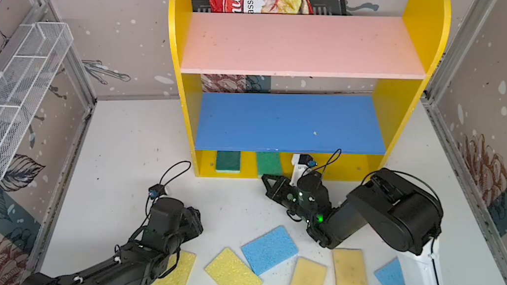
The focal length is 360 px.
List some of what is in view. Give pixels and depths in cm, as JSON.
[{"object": "tan sponge upright", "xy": [350, 279], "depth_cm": 83.7}]
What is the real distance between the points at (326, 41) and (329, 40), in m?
0.009
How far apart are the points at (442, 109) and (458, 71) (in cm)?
15.5
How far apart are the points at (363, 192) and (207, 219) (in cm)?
46.6
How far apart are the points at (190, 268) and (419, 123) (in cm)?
85.0
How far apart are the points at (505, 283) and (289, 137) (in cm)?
61.4
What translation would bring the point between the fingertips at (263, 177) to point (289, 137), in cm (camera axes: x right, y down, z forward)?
6.3, -11.4, -5.6
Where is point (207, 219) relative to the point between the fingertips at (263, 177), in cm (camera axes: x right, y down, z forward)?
-15.0, 10.1, -5.8
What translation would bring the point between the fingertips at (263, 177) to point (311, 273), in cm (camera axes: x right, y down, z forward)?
10.4, 20.5, -15.4
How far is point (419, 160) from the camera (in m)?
1.064
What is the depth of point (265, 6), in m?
0.884
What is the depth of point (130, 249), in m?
0.659
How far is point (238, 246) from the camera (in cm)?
90.0
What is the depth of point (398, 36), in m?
0.790
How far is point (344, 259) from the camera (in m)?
0.869
